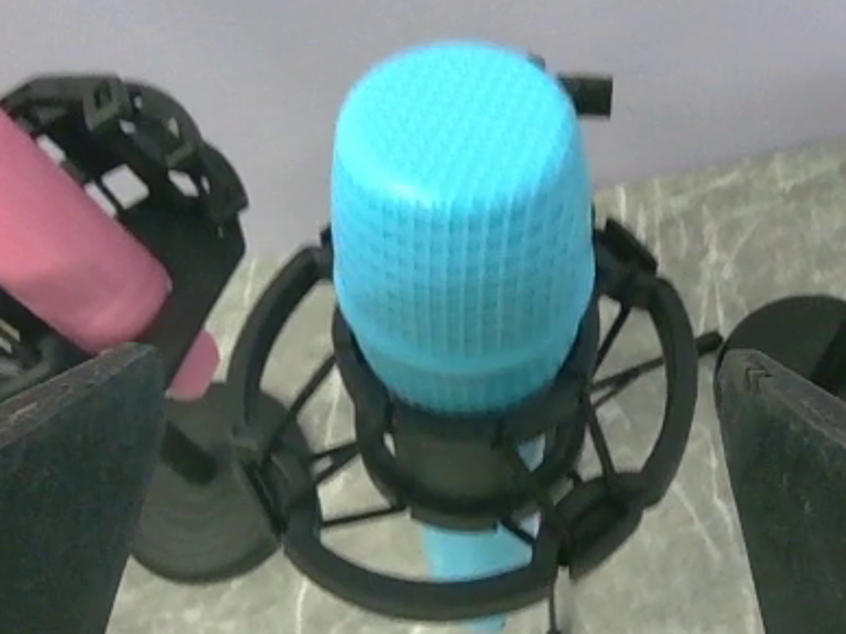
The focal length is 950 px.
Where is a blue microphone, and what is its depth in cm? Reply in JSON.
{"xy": [458, 188], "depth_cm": 13.6}
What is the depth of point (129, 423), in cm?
13.6
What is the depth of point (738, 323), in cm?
52.0
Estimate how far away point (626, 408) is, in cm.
51.7
